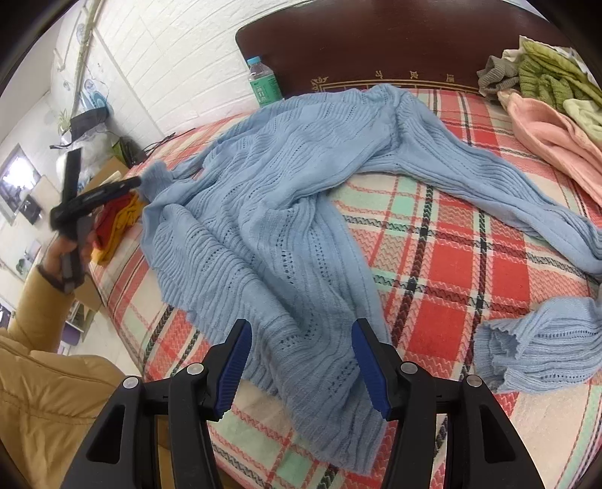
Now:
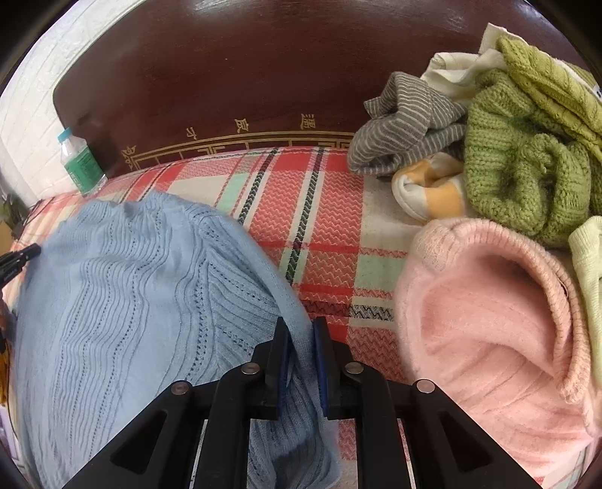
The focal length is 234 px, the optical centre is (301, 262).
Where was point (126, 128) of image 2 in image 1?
[323, 63]
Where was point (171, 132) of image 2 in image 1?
[363, 71]
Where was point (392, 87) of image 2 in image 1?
[490, 62]
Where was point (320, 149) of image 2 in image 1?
[457, 92]
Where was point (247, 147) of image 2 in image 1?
[415, 87]
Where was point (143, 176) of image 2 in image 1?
hidden
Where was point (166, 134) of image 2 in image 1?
[358, 72]
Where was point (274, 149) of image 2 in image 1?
[433, 89]
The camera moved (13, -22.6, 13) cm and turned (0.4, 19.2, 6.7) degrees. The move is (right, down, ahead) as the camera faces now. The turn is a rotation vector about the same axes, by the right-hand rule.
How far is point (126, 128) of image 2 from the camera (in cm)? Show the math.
Match in image 1: (323, 63)
Lens distortion: too large to triangulate
Depth ≈ 22.3 cm
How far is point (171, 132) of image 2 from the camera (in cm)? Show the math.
Match in image 1: (363, 71)
Lens distortion: too large to triangulate
Depth ≈ 23.4 cm
